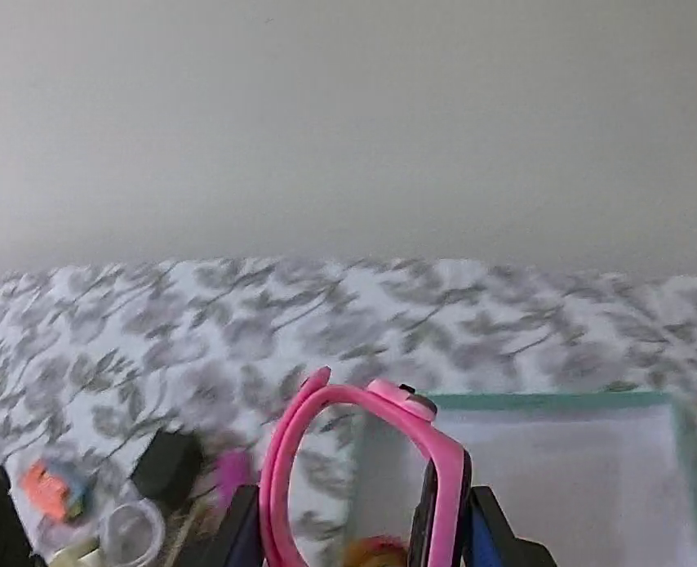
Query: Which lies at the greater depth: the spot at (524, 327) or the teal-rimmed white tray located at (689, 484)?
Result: the spot at (524, 327)
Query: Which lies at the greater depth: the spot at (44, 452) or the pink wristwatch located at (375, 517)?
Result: the spot at (44, 452)
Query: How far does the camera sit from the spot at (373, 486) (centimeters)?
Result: around 31.5 cm
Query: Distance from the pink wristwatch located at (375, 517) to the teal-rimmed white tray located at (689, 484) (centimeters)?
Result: around 21.3 cm
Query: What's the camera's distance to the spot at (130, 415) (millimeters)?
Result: around 398 mm
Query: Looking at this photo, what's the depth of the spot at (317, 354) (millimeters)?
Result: around 419 mm
